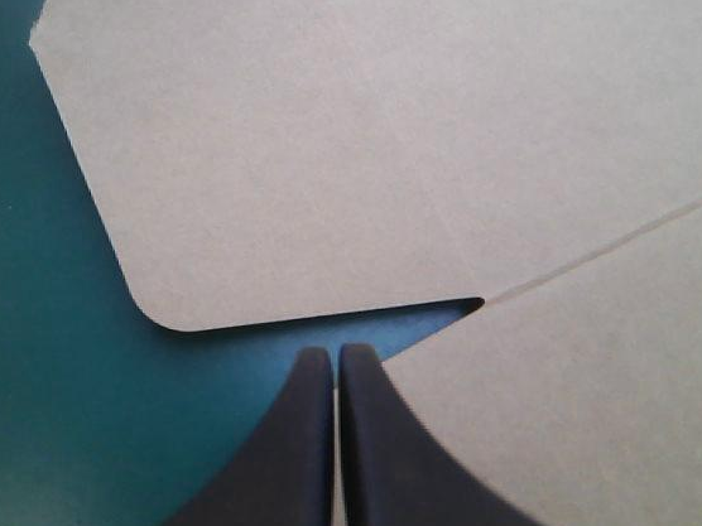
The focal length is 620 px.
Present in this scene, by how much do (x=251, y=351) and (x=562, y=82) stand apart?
5.82 inches

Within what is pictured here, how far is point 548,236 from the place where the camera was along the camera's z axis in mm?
217

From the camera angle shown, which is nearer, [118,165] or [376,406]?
[376,406]

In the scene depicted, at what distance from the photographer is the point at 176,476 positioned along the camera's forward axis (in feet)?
0.625

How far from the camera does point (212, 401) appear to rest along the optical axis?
0.196m

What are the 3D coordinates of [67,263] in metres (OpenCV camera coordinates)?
(-0.093, 0.000, 0.203)

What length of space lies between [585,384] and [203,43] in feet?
0.581

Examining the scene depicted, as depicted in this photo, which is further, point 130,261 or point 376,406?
point 130,261

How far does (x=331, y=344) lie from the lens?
0.203 metres

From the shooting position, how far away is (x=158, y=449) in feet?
0.629

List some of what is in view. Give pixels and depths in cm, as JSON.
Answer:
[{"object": "box", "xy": [412, 148], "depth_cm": 22.2}]

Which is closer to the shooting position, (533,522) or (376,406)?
(533,522)

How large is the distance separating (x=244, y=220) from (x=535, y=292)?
0.101 metres

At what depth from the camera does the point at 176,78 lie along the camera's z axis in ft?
0.726

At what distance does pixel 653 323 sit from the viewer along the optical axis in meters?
0.213

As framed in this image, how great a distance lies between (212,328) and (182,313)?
0.011 m

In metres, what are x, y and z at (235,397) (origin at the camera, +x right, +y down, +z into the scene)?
(-0.036, 0.042, 0.197)

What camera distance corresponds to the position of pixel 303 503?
2.77 inches
